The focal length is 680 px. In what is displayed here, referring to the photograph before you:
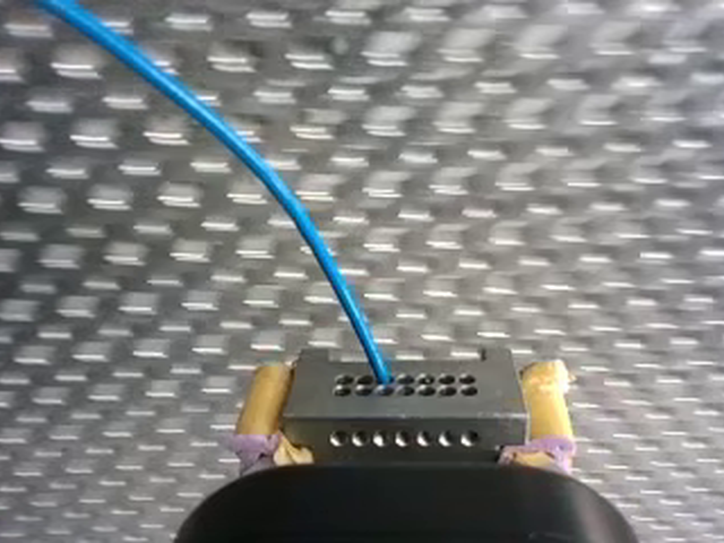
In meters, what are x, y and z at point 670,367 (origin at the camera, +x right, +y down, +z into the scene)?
(0.117, 0.036, 0.252)

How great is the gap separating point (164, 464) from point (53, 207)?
120 millimetres

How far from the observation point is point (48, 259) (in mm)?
219

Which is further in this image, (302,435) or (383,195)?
(383,195)

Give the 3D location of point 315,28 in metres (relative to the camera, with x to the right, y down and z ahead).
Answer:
(-0.012, -0.063, 0.179)

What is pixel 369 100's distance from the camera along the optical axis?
0.191 meters

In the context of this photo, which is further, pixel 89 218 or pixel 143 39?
pixel 89 218

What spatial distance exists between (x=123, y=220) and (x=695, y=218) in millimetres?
179

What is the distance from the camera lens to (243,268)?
222mm

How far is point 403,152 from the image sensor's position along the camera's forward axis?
20.0 centimetres

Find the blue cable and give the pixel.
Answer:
[256, 159]

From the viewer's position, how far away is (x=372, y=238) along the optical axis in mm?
217

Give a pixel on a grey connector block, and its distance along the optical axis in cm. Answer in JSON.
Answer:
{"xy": [403, 419], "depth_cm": 11.8}

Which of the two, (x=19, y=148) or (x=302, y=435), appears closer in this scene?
(x=302, y=435)

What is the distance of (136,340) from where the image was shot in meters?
0.239

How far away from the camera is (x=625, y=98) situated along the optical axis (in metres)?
0.191

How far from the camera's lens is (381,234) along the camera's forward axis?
0.708ft

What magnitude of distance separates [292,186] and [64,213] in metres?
0.069
